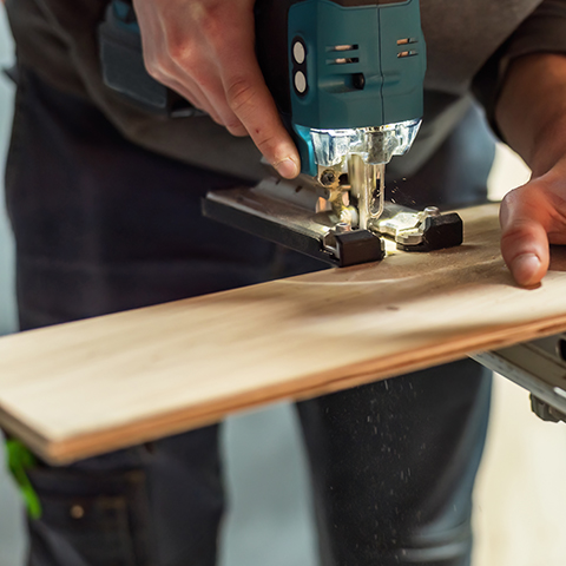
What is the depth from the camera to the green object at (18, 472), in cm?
117.4
